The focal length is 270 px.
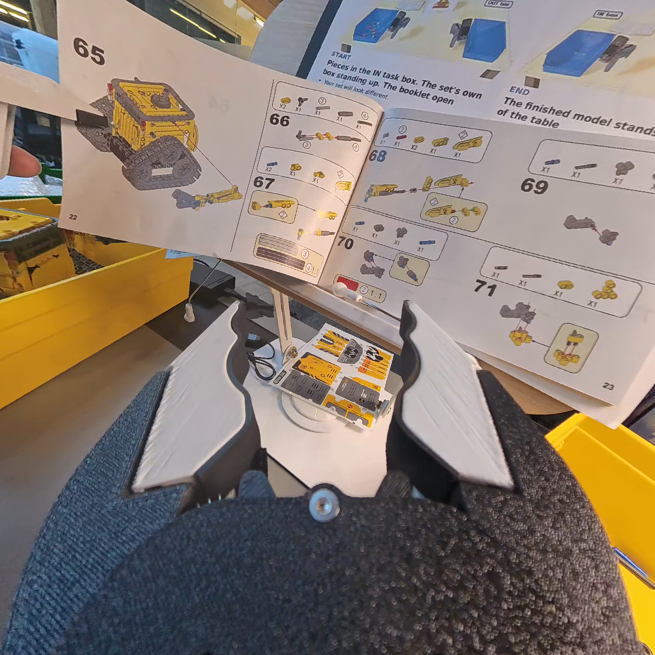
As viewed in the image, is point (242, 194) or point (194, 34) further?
point (194, 34)

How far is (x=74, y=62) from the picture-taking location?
143mm

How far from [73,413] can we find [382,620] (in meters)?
0.32

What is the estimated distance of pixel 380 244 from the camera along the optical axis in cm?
18.6

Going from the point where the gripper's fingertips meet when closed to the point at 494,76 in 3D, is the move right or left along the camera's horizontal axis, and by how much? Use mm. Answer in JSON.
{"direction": "right", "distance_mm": 103}

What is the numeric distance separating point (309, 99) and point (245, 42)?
239.11 inches

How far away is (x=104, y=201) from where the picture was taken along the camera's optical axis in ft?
0.55

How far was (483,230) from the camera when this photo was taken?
164 mm

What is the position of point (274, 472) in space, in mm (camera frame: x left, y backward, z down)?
(48, -247, 131)

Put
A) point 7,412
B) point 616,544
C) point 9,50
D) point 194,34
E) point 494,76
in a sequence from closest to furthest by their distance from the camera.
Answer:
point 494,76, point 7,412, point 616,544, point 9,50, point 194,34

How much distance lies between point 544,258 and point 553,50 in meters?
0.12

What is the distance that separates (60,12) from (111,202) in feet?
0.28

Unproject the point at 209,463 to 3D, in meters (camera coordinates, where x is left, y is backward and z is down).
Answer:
(0.027, -0.063, 0.031)

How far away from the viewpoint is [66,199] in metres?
0.16

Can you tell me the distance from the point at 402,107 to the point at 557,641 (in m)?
0.25

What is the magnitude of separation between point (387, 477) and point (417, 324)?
0.07m

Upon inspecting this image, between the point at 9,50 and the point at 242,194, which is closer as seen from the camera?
the point at 242,194

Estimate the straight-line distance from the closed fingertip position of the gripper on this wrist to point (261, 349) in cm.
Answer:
24.4

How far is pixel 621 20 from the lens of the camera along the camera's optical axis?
151mm

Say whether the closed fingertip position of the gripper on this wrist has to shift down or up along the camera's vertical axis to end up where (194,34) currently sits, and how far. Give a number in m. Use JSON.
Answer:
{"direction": "up", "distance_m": 4.518}

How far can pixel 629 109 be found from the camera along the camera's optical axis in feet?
0.48

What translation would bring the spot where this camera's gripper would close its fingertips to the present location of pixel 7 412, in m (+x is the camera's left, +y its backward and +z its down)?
(0.275, -0.083, 0.087)

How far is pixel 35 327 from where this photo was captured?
234mm

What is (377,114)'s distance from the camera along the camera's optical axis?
0.19m

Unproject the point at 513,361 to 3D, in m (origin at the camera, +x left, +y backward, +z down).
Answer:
(-0.106, -0.156, 0.019)

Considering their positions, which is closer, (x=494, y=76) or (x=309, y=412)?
(x=494, y=76)

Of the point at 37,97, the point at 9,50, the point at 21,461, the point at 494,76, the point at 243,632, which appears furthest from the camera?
the point at 9,50
